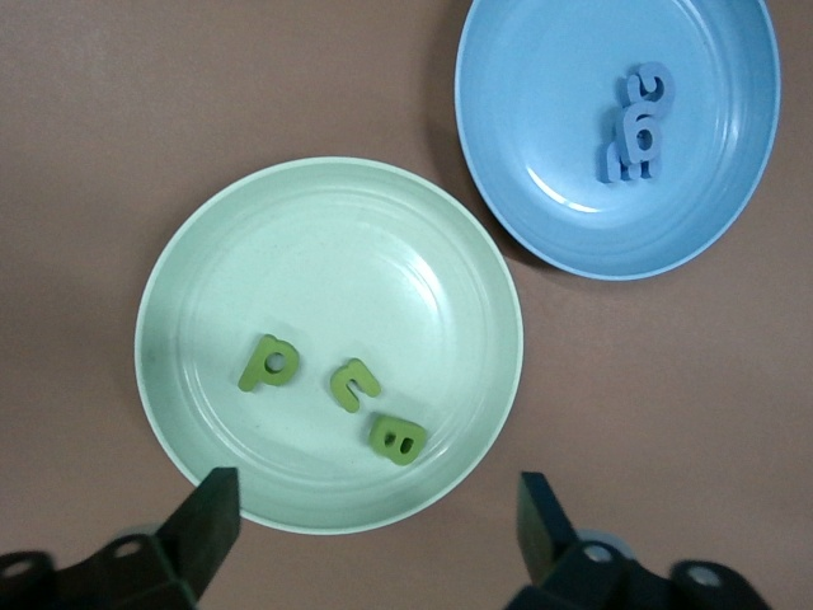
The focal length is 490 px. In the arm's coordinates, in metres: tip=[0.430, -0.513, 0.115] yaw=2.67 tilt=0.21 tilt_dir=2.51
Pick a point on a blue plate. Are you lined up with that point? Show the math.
Blue plate: pixel (546, 66)
Spot straight below the gripper: (350, 401)
Error right in the image ≈ 0.115 m
Error up in the image ≈ 0.181 m
Image right, in the arm's axes = (cos(yaw), sin(yaw)) = (cos(2.67), sin(2.67)) = (-0.891, 0.454)
Image up, in the arm's axes = (-sin(yaw), cos(yaw)) = (-0.454, -0.891)
Move = error right * image right + error up * image up = 0.115 * (-0.891, 0.454) + 0.181 * (-0.454, -0.891) = (-0.185, -0.109) m
Goal = tip + move = (0.430, -0.513) + (-0.185, -0.109) = (0.245, -0.622) m
Distance to move = sqrt((-0.185)^2 + (-0.109)^2) = 0.215 m
Lined up (within 0.02 m)? 0.215 >= 0.02, so no
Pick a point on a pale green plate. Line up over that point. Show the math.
Pale green plate: pixel (339, 257)
Spot straight below the gripper: (350, 401)
Error right in the image ≈ -0.002 m
Error up in the image ≈ 0.079 m
Image right, in the arm's axes = (cos(yaw), sin(yaw)) = (cos(2.67), sin(2.67)) = (-0.891, 0.454)
Image up, in the arm's axes = (-sin(yaw), cos(yaw)) = (-0.454, -0.891)
Move = error right * image right + error up * image up = -0.002 * (-0.891, 0.454) + 0.079 * (-0.454, -0.891) = (-0.034, -0.071) m
Goal = tip + move = (0.430, -0.513) + (-0.034, -0.071) = (0.396, -0.584) m
Distance to move = sqrt((-0.034)^2 + (-0.071)^2) = 0.079 m
Already lined up (within 0.02 m)? 0.079 >= 0.02, so no
